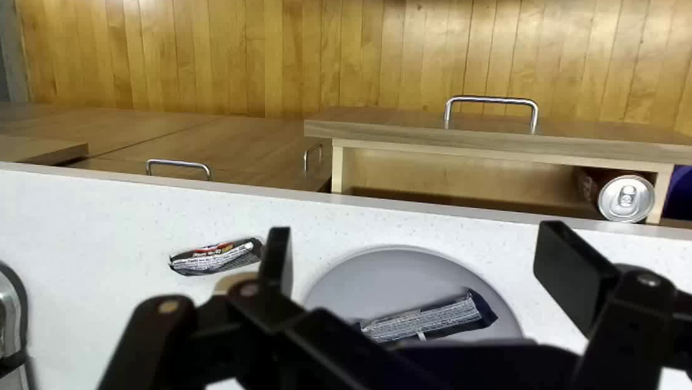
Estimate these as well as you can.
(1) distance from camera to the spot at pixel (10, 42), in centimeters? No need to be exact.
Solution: I'd say 161 centimeters.
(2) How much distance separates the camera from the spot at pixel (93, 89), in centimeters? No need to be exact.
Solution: Estimated at 157 centimeters.
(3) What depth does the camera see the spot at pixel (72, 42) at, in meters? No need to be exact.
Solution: The spot at pixel (72, 42) sits about 1.55 meters away.
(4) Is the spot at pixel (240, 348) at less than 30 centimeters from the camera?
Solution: yes
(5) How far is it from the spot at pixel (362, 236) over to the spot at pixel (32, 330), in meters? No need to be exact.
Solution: Close to 0.50 meters.
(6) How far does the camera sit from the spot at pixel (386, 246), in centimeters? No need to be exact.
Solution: The depth is 51 centimeters.
